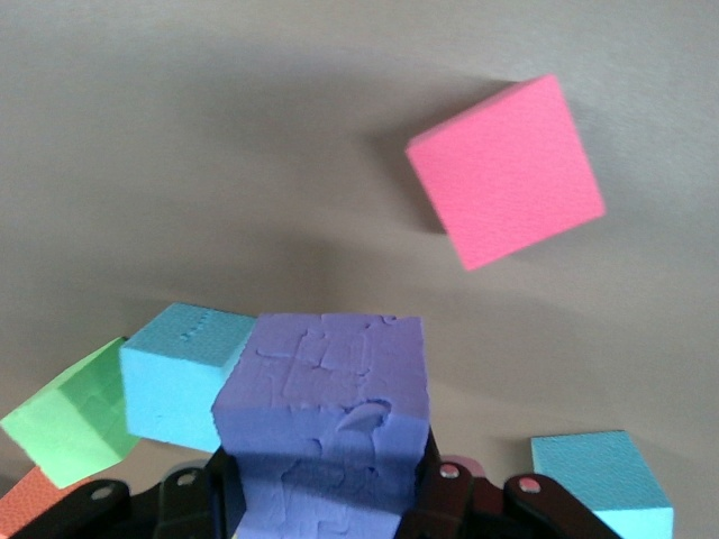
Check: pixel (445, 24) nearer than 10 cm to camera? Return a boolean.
False

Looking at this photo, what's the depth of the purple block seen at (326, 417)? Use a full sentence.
The estimated depth of the purple block seen at (326, 417) from the camera is 11.9 cm.

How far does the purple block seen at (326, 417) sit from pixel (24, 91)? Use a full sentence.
distance from pixel (24, 91) to the purple block seen at (326, 417) is roughly 26.6 cm

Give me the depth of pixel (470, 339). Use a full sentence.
The depth of pixel (470, 339) is 26.7 cm.

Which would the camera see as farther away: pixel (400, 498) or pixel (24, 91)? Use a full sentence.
Given pixel (400, 498) and pixel (24, 91), the farther one from the lens is pixel (24, 91).

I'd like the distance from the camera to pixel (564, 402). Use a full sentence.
The estimated depth of pixel (564, 402) from the camera is 27.5 cm.

